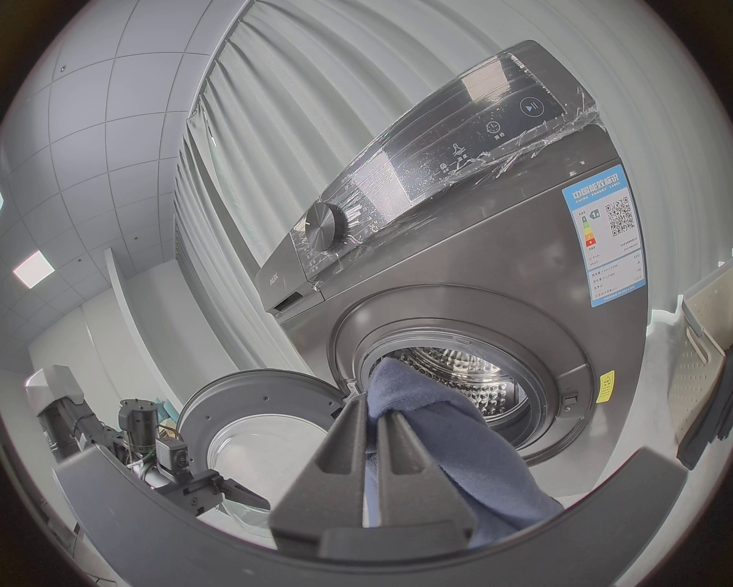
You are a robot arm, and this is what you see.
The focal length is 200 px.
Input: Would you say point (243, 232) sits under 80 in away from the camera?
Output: Yep
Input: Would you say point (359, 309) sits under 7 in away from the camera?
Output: Nope
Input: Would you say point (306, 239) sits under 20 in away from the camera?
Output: Yep
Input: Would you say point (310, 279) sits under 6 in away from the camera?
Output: Nope
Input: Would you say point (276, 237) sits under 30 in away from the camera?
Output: Nope
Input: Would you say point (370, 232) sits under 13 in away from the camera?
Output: Yep
